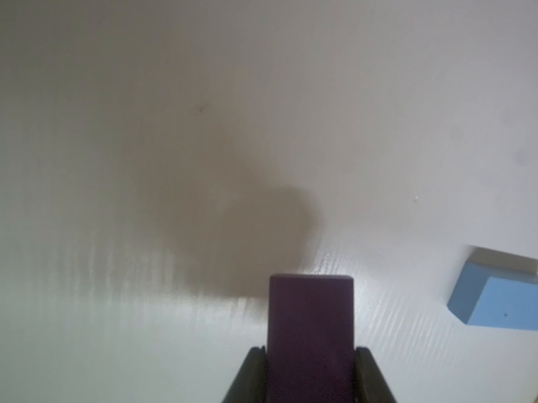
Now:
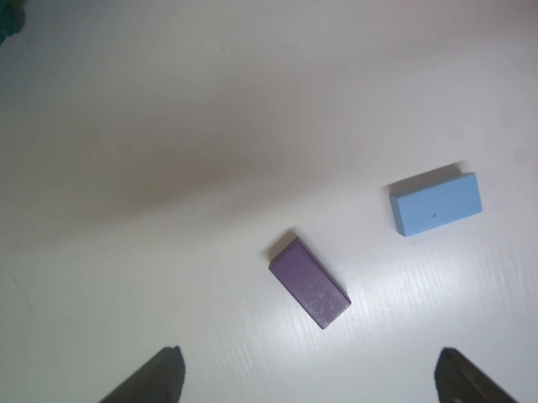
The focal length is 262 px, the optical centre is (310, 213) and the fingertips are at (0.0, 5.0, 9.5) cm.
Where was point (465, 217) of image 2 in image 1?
[523, 329]
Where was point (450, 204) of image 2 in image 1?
[523, 308]
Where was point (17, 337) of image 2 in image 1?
out of view
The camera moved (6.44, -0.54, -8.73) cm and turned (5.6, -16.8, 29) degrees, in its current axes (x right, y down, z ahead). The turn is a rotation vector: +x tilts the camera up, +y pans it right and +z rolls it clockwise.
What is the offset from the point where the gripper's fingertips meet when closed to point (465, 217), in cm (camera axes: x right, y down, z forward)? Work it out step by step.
Match in image 1: (523, 329)
Lens distortion: small
Without the rotation = (523, 329) rotated by (-5.6, 16.8, -29) degrees = (769, 216)
Parallax in x = 769 - 465 = 304 px
Pixels from centre = 769 - 310 = 459 px
Depth = (focal length · move right - pixels from centre · move ahead) / parallax = (262 · 6.44 - 459 · (-8.73)) / 304 = (1687.28 - (-4007.07)) / 304 = 5694.35 / 304 = 18.7 cm
Right of the camera = (x - centre x) · depth / focal length = (465 - 310) · 18.7 / 262 = 11.1 cm
Down from the camera = (y - centre y) · depth / focal length = (217 - 213) · 18.7 / 262 = 0.3 cm
From the fingertips = (right, down, depth) - fingertips = (11.1, 0.3, 18.7) - (0.0, 5.0, 9.5) = (11.1, -4.7, 9.2) cm
Between the fingers? no
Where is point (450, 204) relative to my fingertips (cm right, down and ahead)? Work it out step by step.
Match in image 1: (523, 308)
Lens distortion: small
Without the rotation = (523, 308) rotated by (-5.6, 16.8, -29) degrees = (746, 189)
Parallax in x = 746 - 450 = 296 px
Pixels from centre = 746 - 310 = 436 px
Depth = (focal length · move right - pixels from centre · move ahead) / parallax = (262 · 6.44 - 436 · (-8.73)) / 296 = (1687.28 - (-3806.28)) / 296 = 5493.56 / 296 = 18.6 cm
Right of the camera = (x - centre x) · depth / focal length = (450 - 310) · 18.6 / 262 = 9.9 cm
Down from the camera = (y - centre y) · depth / focal length = (204 - 213) · 18.6 / 262 = -0.6 cm
From the fingertips = (right, down, depth) - fingertips = (9.9, -0.6, 18.6) - (0.0, 5.0, 9.5) = (9.9, -5.6, 9.1) cm
Between the fingers? no
